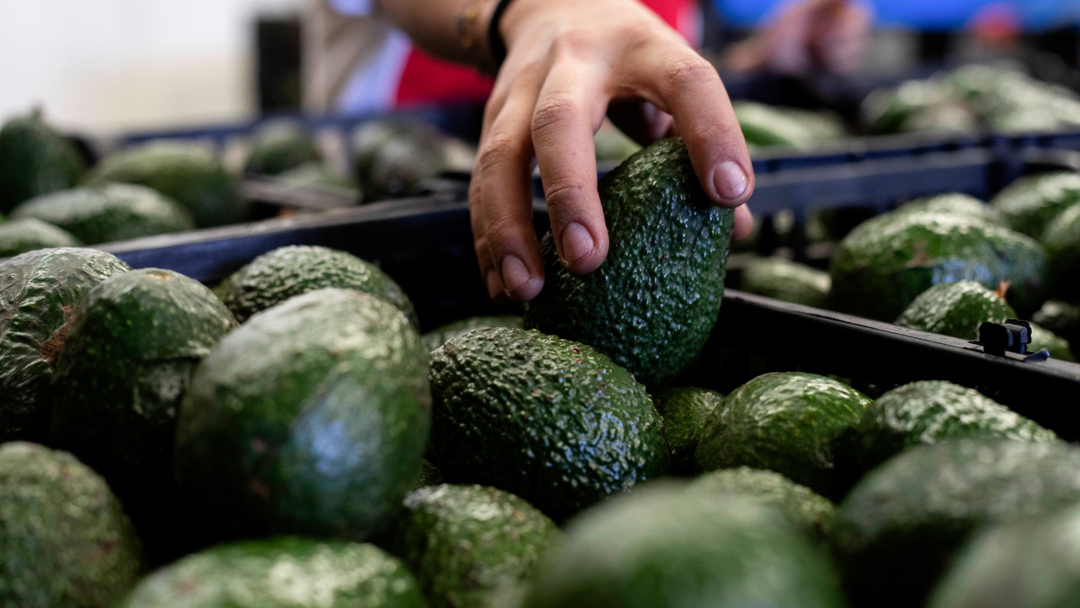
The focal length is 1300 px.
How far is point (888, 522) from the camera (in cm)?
35.3
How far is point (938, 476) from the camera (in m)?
0.358
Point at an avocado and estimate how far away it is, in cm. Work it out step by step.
Location: (134, 387)
Endpoints: (145, 268), (151, 560)
Size in pixels = √((151 − 145)² + (560 − 268)²) = 292 px
Actual size ≈ 9.2 cm
Distance from the camera = focal length × actual size / size in pixels = 1300 × 9.2 / 292 = 41.0 cm
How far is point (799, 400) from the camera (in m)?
0.455
